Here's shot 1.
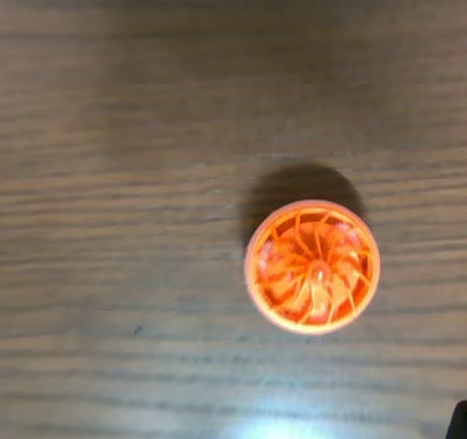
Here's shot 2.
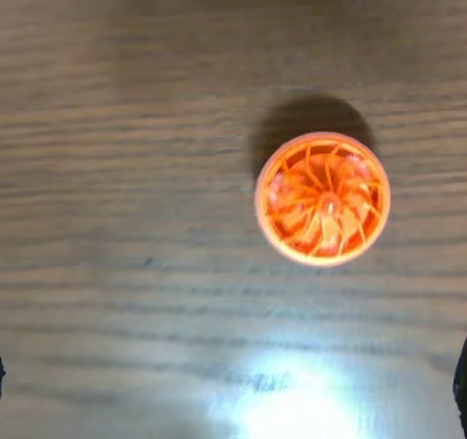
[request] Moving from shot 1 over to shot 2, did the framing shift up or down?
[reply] down
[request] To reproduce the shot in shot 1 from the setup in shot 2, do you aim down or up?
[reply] up
